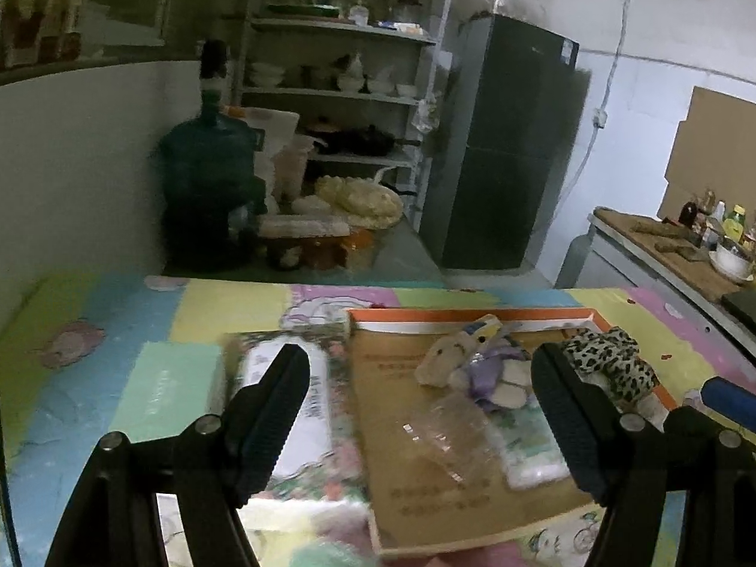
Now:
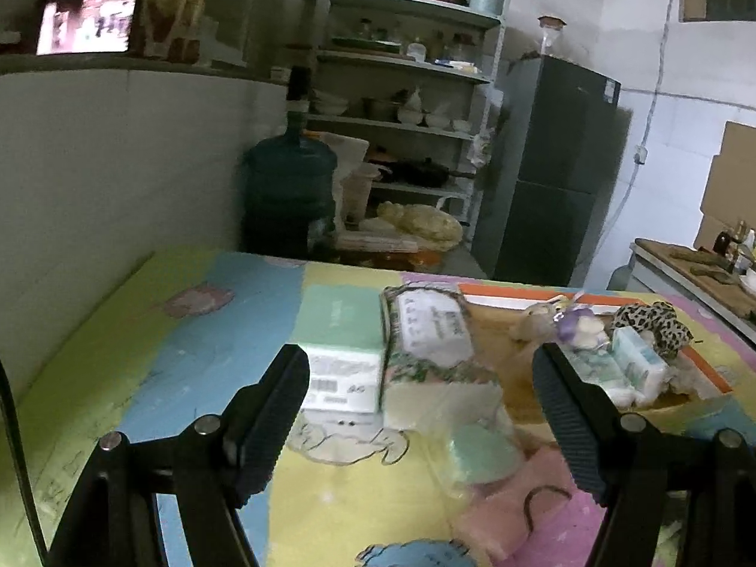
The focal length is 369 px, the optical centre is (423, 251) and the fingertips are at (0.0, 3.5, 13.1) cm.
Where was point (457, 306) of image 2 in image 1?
[325, 364]
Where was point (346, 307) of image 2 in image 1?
[170, 379]
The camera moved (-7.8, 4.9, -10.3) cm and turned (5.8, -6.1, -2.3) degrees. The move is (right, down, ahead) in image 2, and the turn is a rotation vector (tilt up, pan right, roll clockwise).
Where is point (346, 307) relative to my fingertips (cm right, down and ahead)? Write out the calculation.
Match in image 1: (170, 379)
Lens distortion: too large to triangulate
Estimated depth ≈ 29.0 cm
Right of the camera ≈ -6.2 cm
Down from the camera ≈ 4.6 cm
Offset = (right, down, depth) − fingertips = (-6.2, 4.6, 29.0) − (0.0, 3.5, 13.1) = (-6.2, 1.1, 15.9) cm
Would closing now pinch that exact spot? no
